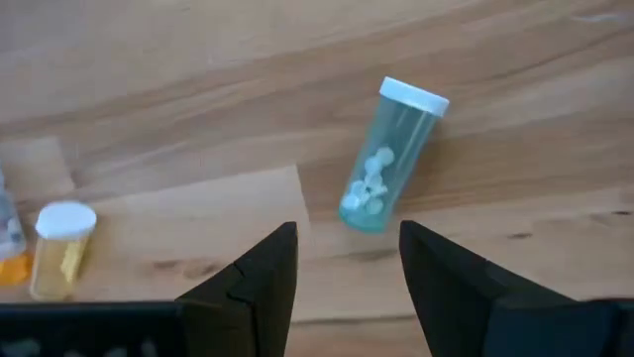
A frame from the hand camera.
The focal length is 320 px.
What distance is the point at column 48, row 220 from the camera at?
Somewhere near 178 millimetres.

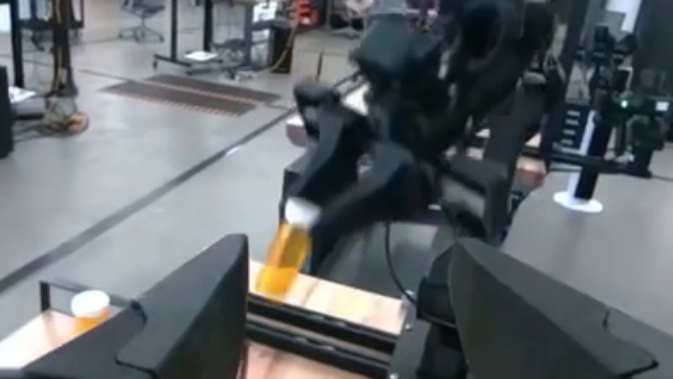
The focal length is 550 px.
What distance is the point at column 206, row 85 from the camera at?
Somewhere near 5306 millimetres.

